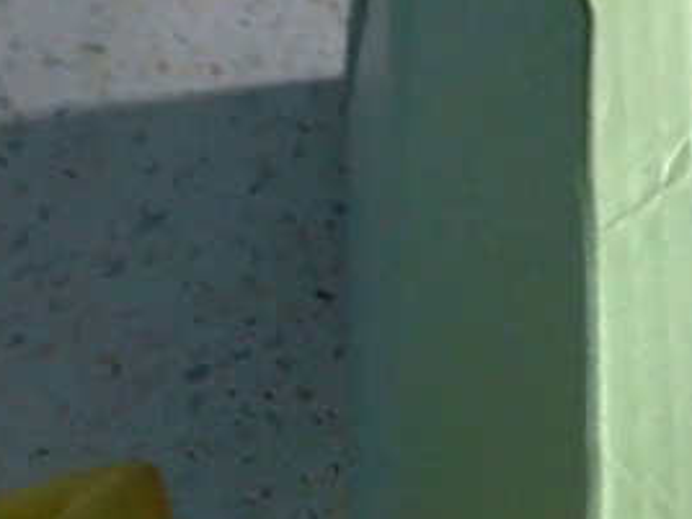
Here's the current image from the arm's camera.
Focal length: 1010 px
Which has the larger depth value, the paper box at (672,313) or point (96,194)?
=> point (96,194)
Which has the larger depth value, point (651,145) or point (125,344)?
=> point (125,344)
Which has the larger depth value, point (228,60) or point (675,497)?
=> point (228,60)
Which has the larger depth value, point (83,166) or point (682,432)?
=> point (83,166)
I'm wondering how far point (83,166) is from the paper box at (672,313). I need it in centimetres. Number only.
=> 14.0
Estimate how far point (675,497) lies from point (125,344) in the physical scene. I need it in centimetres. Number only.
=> 13.4
